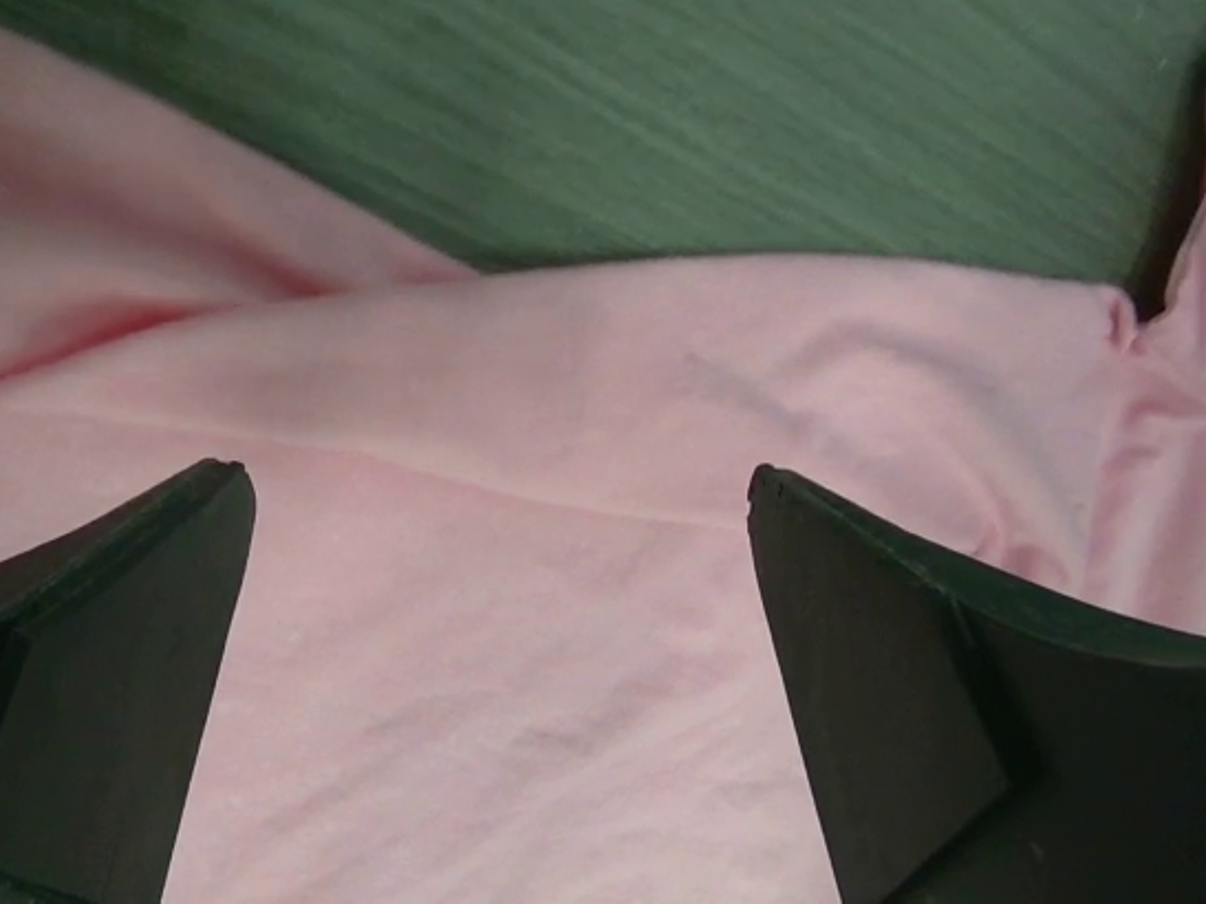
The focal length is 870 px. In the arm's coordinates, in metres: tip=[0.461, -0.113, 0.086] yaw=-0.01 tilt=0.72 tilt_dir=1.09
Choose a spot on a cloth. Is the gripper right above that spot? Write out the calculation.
Cloth: pixel (499, 689)
Where the gripper would land: (398, 390)
Offset right in the image ≈ 0.027 m
Offset up in the image ≈ -0.093 m
Image right, in the arm's axes = (cos(yaw), sin(yaw)) = (cos(-0.01), sin(-0.01)) = (1.000, -0.010)
Image up, in the arm's axes = (-sin(yaw), cos(yaw)) = (0.010, 1.000)
Move = offset right × image right + offset up × image up = 0.027 × (1.000, -0.010) + (-0.093) × (0.010, 1.000) = (0.026, -0.093) m
Target = tip + move = (0.461, -0.113) + (0.026, -0.093) = (0.487, -0.206) m
Distance to move = √(0.026² + (-0.093)²) = 0.097 m
Lined up (within 0.02 m)? 0.097 ≥ 0.02, so no
